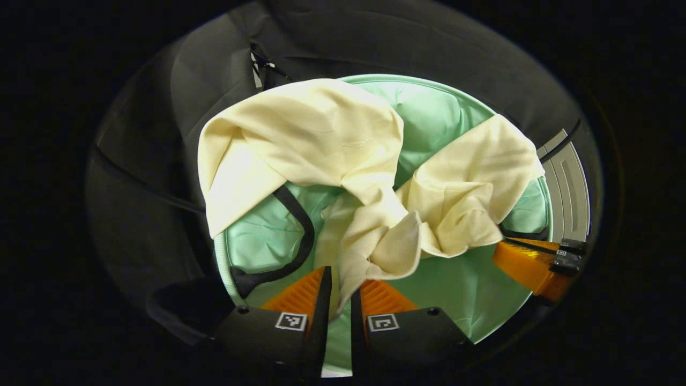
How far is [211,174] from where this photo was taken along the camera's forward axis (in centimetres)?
9.5

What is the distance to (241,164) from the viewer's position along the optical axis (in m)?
0.112

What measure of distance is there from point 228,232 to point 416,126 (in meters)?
0.269

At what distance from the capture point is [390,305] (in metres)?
0.077

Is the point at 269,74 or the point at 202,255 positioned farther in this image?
the point at 269,74

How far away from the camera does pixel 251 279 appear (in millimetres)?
101

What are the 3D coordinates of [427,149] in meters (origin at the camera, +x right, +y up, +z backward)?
(0.151, 0.092, -0.264)

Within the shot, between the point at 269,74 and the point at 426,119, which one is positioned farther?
the point at 269,74

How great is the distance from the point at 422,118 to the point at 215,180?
0.257 metres

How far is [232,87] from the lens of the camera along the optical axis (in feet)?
1.351

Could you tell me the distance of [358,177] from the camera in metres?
0.165

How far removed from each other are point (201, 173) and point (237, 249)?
0.068 m

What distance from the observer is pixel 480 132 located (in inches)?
6.54

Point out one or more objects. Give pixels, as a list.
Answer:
- black strap handles (308, 235)
- mint laundry hamper (471, 289)

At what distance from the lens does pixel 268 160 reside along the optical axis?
124 mm

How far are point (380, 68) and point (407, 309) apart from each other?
878 millimetres

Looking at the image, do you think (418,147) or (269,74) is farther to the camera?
(269,74)

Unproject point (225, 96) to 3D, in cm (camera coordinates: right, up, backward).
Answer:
(-41.8, 40.4, -40.9)
